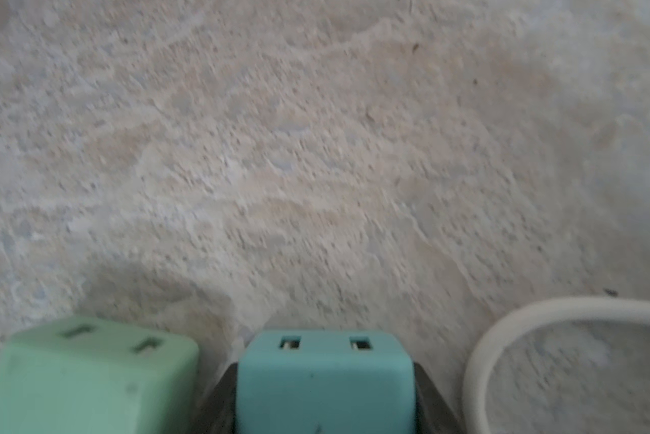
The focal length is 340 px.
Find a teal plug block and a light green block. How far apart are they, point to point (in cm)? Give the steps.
Teal plug block: at (326, 387), depth ≈ 7.3 cm
Light green block: at (90, 393), depth ≈ 7.4 cm
Offset in the image plane ≈ 5.2 cm
Depth offset = 7.4 - 7.3 = 0.1 cm
Straight-line distance = √(offset in the image plane² + depth offset²) = √(5.2² + 0.1²) = 5.2 cm
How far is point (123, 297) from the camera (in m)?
0.10
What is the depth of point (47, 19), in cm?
10.9
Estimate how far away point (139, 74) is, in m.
0.11
